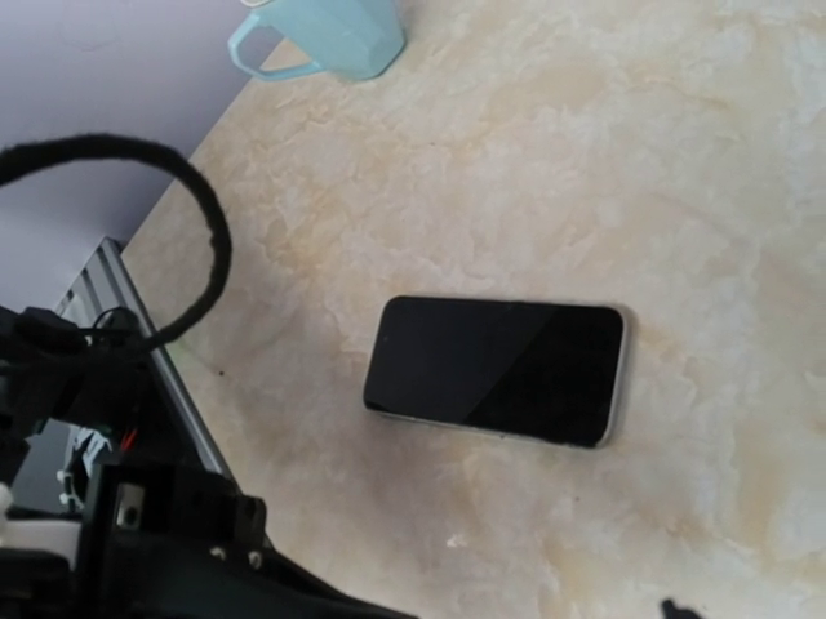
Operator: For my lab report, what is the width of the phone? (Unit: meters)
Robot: About 0.068 meters across.
